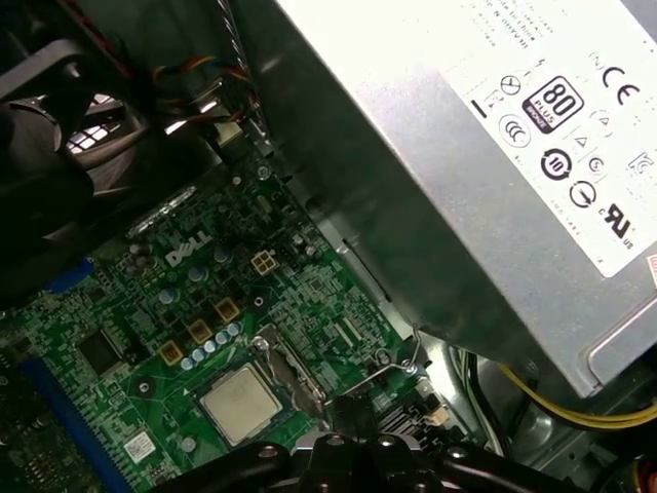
depth of pixel (505,215)

8.3 centimeters

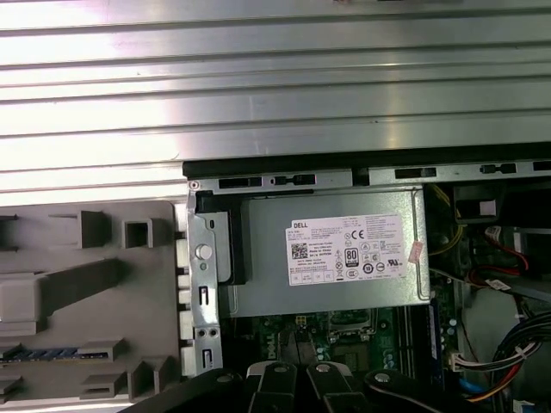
depth of pixel (46,155)

37.9 centimeters

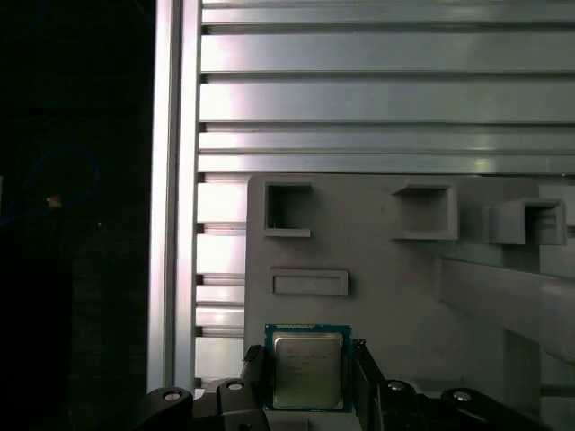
depth of pixel (231,345)

27.3 centimeters

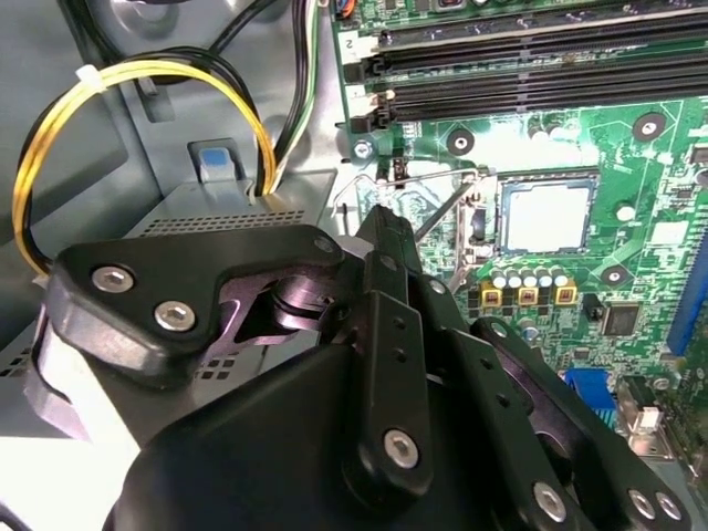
depth of pixel (63,300)

6.7 centimeters

